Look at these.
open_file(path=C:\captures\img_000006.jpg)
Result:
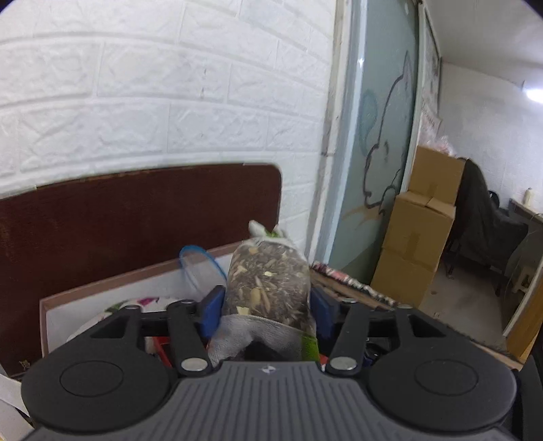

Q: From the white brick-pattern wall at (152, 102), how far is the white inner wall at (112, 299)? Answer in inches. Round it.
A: 9 inches
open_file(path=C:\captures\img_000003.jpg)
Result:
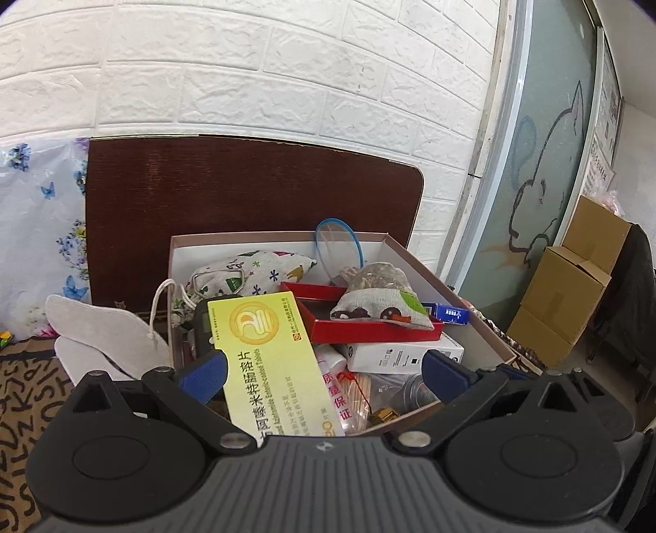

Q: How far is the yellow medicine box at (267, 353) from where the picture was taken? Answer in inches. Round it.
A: 8 inches
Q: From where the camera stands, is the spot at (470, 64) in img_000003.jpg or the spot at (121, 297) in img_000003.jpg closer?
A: the spot at (121, 297) in img_000003.jpg
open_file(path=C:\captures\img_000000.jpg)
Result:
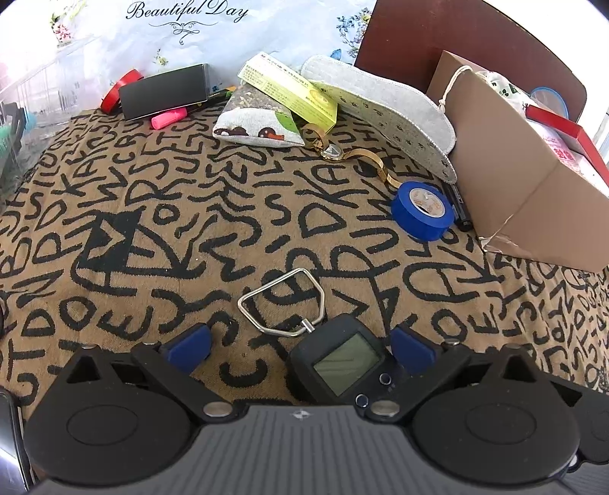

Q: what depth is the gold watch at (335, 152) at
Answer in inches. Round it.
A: 11 inches
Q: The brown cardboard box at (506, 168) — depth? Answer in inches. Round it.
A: 7 inches
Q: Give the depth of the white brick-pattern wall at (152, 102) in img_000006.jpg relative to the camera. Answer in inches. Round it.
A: 10 inches
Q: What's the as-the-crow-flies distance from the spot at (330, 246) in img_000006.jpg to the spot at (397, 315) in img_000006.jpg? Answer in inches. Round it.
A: 25 inches
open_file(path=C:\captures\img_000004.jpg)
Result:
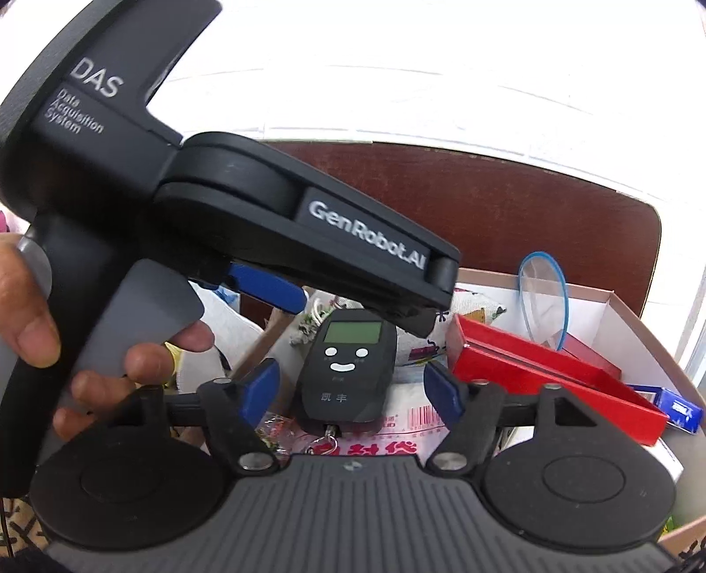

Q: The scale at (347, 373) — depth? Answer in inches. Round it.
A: 7 inches
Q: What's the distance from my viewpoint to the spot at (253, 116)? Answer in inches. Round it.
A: 13 inches
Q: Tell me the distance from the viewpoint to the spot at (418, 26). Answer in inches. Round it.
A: 11 inches
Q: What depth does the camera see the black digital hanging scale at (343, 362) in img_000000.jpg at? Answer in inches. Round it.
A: 5 inches
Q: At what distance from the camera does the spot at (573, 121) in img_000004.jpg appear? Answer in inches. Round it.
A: 11 inches
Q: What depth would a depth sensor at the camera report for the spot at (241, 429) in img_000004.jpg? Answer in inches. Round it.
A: 3 inches
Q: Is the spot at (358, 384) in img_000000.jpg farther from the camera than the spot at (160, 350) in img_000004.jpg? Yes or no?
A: yes
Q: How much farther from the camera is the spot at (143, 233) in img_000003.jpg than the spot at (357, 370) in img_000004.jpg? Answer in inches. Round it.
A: 5 inches
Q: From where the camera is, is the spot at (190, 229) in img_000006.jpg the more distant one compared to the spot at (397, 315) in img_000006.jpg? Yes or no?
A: yes
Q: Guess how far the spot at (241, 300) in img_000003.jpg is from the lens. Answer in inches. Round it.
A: 9 inches
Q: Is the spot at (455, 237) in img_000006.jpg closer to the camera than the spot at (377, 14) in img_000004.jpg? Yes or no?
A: no
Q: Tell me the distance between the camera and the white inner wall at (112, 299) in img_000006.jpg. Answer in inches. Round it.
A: 9 inches
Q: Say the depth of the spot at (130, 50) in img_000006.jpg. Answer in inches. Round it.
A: 8 inches
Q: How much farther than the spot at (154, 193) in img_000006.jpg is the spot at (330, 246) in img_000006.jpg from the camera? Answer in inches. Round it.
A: 17 inches
